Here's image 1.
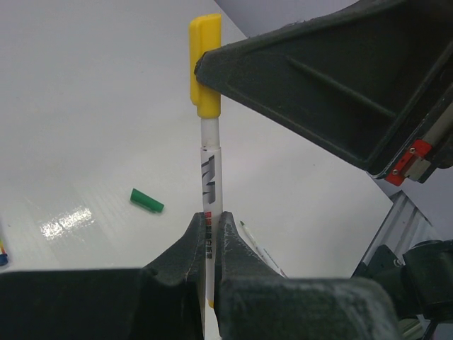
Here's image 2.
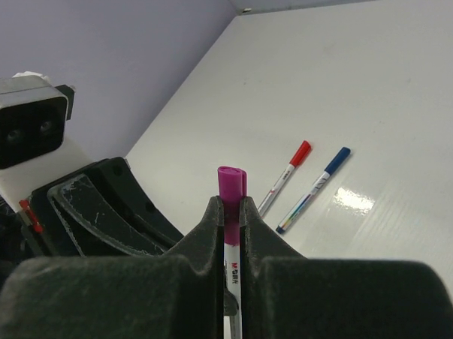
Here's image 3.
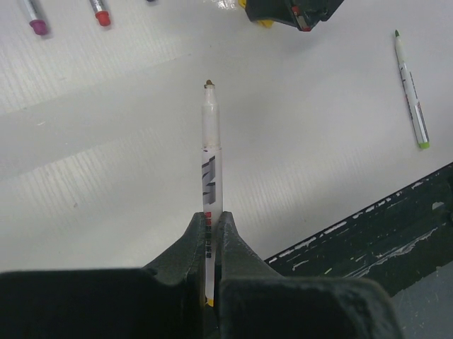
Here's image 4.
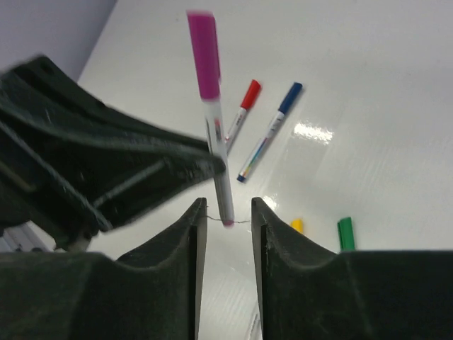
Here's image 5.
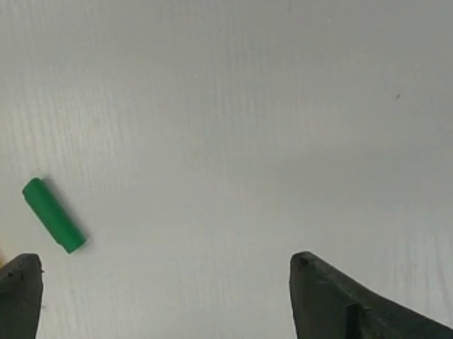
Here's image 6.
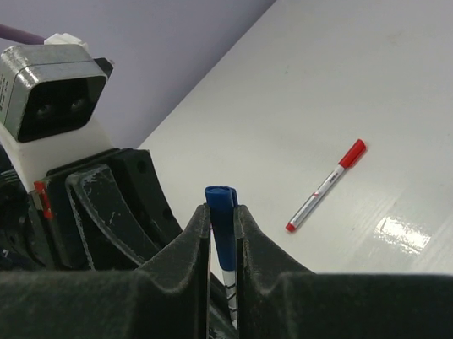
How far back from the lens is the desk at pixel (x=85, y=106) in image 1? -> roughly 14.2 in
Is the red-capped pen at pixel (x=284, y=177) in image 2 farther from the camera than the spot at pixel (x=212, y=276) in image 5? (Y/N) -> Y
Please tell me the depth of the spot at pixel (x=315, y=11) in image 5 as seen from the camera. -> roughly 9.4 in
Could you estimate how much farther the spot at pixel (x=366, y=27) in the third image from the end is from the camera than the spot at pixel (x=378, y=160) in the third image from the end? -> roughly 1.7 in
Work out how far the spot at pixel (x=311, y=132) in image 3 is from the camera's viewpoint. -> roughly 11.1 in
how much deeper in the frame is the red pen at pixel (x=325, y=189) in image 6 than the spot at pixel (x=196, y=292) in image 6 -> roughly 12.4 in
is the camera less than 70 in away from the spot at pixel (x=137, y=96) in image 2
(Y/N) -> Y
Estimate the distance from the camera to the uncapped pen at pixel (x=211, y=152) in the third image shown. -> roughly 5.1 in
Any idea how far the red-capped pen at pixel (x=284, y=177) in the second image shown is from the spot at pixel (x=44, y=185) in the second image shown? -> roughly 12.0 in
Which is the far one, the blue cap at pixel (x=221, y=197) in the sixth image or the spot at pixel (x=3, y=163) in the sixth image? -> the spot at pixel (x=3, y=163) in the sixth image
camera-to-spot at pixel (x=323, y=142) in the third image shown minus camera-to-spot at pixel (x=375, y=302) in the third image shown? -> roughly 10.0 in
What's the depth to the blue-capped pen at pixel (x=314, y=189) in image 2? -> roughly 14.8 in
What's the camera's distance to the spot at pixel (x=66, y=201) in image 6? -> roughly 6.5 in
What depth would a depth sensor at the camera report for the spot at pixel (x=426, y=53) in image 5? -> roughly 9.3 in
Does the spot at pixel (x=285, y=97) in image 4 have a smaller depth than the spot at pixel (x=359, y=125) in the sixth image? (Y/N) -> Y
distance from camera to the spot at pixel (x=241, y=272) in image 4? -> roughly 12.7 in
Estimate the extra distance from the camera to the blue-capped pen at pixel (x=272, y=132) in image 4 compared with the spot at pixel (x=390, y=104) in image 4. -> roughly 2.1 in
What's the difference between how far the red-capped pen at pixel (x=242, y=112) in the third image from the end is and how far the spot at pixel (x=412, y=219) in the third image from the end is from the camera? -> roughly 4.6 in
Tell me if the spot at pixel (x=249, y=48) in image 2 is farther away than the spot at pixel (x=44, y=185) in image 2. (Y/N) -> Y
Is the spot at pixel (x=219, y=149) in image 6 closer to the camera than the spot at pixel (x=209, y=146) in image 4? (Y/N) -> N
